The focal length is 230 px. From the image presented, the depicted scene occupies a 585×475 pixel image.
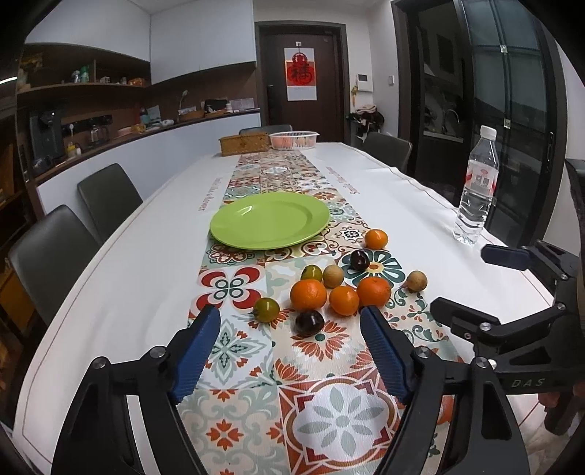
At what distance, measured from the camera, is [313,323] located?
0.688ft

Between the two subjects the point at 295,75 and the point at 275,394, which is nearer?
the point at 275,394

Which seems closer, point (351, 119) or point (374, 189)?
point (374, 189)

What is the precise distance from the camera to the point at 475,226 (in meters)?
0.299

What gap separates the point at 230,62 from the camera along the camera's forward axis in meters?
1.411

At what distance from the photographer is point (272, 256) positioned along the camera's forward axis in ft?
1.095

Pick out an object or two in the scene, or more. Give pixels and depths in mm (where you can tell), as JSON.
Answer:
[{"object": "empty green plate", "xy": [269, 219], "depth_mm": 419}, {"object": "plastic basket", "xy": [293, 140], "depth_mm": 1030}, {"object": "clear water bottle", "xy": [476, 190]}, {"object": "patterned table runner", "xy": [234, 365], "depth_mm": 191}, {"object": "wicker box", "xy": [244, 143], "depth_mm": 1047}]

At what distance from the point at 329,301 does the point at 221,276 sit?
0.154 metres

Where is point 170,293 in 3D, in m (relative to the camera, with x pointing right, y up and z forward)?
(-0.164, -0.063, 0.276)

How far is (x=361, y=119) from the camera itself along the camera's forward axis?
1.897 m

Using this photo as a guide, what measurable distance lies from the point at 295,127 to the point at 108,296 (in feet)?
8.183

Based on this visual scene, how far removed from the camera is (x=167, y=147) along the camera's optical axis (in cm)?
167.6

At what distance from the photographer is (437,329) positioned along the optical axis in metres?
0.202

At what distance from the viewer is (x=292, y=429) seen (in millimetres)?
138

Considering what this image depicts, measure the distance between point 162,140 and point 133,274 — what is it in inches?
71.35

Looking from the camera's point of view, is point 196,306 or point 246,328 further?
point 196,306

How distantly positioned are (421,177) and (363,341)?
230.4cm

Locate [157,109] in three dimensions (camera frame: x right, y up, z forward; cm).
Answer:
(-138.7, 145.5, 172.7)
